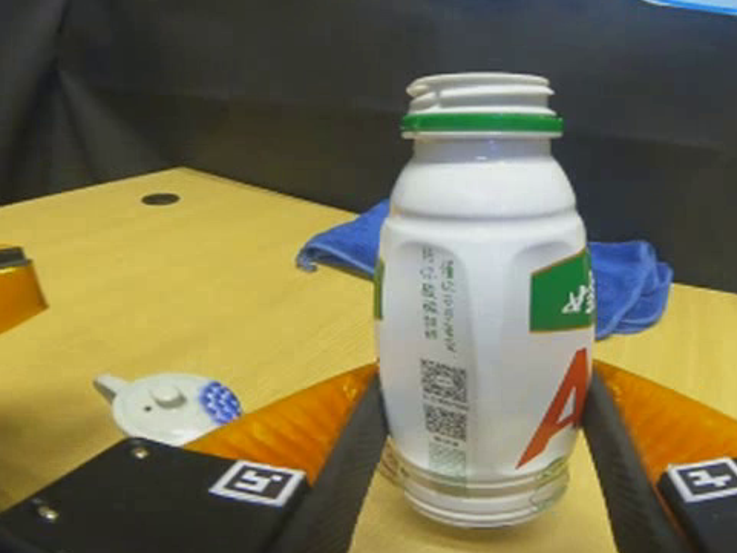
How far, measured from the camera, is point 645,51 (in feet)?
1.27

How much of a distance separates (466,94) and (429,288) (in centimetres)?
5.0

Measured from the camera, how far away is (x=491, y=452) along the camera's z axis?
4.71 inches

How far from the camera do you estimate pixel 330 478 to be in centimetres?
9.2

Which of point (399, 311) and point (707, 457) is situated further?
point (399, 311)

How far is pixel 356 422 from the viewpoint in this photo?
0.385ft

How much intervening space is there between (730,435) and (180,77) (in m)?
0.84

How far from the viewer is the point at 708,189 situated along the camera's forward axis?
1.374 feet

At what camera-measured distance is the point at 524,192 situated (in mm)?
103

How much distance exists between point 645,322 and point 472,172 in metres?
0.34

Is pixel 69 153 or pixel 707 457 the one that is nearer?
pixel 707 457

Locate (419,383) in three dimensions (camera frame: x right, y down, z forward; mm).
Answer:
(12, 30, 121)

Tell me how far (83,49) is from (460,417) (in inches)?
36.88

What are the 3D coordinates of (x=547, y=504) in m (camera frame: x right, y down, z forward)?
(0.050, 0.081, 0.133)

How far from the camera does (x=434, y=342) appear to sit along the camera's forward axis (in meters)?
0.11

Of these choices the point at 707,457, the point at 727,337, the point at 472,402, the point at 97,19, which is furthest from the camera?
the point at 97,19

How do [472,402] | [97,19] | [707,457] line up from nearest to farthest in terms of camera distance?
[707,457]
[472,402]
[97,19]

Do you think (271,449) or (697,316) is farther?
(697,316)

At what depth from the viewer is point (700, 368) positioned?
31.5 centimetres

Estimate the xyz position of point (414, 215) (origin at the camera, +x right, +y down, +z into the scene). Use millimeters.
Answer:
(10, -16, 112)

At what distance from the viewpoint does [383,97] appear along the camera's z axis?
562mm

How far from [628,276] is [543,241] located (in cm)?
37.1

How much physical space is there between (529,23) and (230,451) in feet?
1.68
